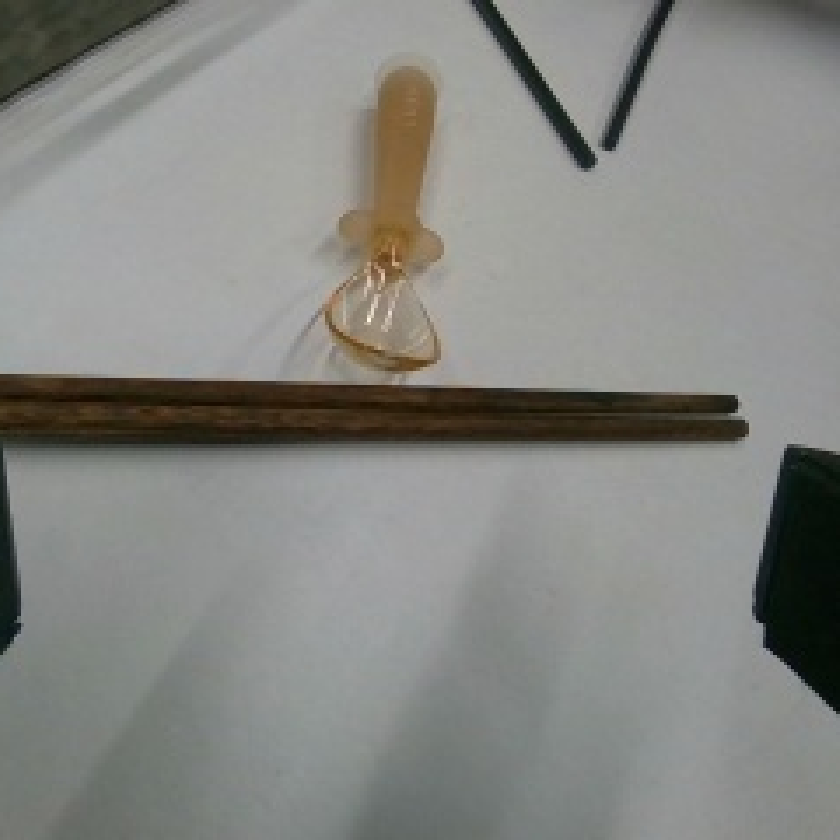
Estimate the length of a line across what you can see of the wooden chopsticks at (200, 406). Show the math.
True span ≈ 1.2 cm
Edges: (200, 442), (201, 383)
Span in the image = √((201 - 200)² + (442 - 383)²) = 59 px
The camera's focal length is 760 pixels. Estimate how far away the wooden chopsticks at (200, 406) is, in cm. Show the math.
Distance from the camera = focal length × true span / span in the image = 760 × 1.2 / 59 = 15.5 cm
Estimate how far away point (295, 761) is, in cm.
12.3
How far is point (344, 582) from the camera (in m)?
0.143
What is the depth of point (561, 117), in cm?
25.8
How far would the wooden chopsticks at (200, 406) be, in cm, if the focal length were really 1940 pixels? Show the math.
Distance from the camera = focal length × true span / span in the image = 1940 × 1.2 / 59 = 39.5 cm
